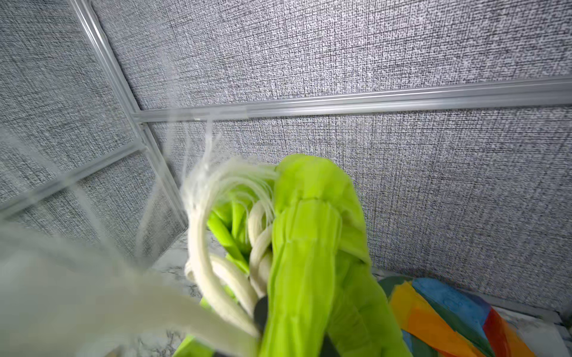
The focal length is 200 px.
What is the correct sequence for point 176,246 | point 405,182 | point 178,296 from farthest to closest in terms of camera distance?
point 176,246 > point 405,182 > point 178,296

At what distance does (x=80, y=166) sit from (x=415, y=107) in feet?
2.896

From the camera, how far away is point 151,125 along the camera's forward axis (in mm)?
743

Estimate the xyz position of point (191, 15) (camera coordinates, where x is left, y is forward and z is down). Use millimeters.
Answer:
(205, 475, -348)

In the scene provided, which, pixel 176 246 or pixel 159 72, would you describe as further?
pixel 176 246

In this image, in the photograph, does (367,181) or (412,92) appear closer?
(412,92)

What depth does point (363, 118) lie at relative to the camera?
42.9 centimetres

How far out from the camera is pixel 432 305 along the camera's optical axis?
420 millimetres

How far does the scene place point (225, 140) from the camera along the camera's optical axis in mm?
627

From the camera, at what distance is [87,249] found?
2.082 feet

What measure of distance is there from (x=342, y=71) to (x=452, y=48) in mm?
174

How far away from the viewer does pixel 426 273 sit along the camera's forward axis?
1.808ft

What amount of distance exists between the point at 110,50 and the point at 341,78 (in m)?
0.712

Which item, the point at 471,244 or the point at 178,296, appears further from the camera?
the point at 471,244

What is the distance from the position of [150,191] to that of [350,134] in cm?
77.9

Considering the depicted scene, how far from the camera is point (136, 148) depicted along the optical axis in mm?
735

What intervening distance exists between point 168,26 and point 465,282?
38.68 inches

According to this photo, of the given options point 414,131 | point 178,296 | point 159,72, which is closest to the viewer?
point 178,296

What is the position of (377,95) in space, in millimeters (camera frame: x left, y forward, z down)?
(-192, 385, -138)

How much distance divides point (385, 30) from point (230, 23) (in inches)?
12.64

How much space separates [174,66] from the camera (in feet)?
1.872

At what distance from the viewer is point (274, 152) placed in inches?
22.38

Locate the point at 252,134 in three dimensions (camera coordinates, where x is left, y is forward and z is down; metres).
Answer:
(0.072, 0.571, -0.099)
